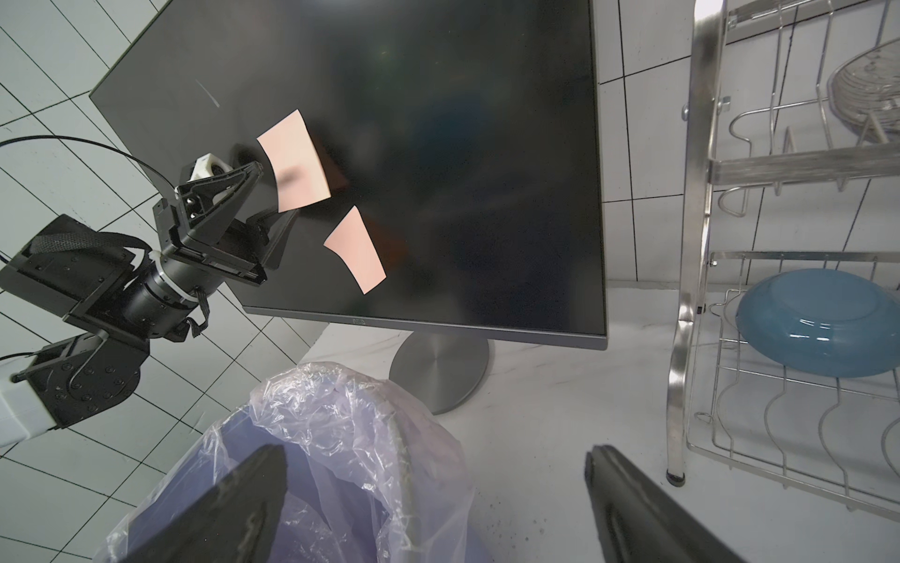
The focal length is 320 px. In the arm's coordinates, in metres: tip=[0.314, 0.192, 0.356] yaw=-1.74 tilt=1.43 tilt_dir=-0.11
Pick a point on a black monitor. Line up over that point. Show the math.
Black monitor: pixel (462, 145)
Spot straight below the gripper: below the picture
Gap right in the picture: about 0.030 m
Gap up in the picture: about 0.205 m
Picture right, in the arm's axes = (cos(yaw), sin(yaw)) = (cos(-1.74), sin(-1.74)) = (-0.168, -0.986)
Picture up, in the arm's axes = (-sin(yaw), cos(yaw)) = (0.986, -0.168)
Move = gap right * picture right + gap up * picture up = 0.030 * (-0.168, -0.986) + 0.205 * (0.986, -0.168) = (0.197, -0.064) m
Target = tip + move = (0.314, 0.192) + (0.197, -0.064) = (0.511, 0.128) m
Distance to move = sqrt(0.197^2 + (-0.064)^2) = 0.207 m
Lined up to begin with (within 0.02 m)? 0.207 >= 0.02, so no
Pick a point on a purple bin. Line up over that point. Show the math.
Purple bin: pixel (341, 389)
Spot straight below the gripper: below the picture
Gap right in the picture: about -0.112 m
Gap up in the picture: about 0.105 m
Picture right, in the arm's axes = (cos(yaw), sin(yaw)) = (cos(-1.74), sin(-1.74)) = (-0.168, -0.986)
Picture up, in the arm's axes = (-sin(yaw), cos(yaw)) = (0.986, -0.168)
Move = gap right * picture right + gap up * picture up = -0.112 * (-0.168, -0.986) + 0.105 * (0.986, -0.168) = (0.122, 0.093) m
Target = tip + move = (0.314, 0.192) + (0.122, 0.093) = (0.436, 0.285) m
Distance to move = sqrt(0.122^2 + 0.093^2) = 0.153 m
Lined up to begin with (within 0.02 m)? 0.153 >= 0.02, so no
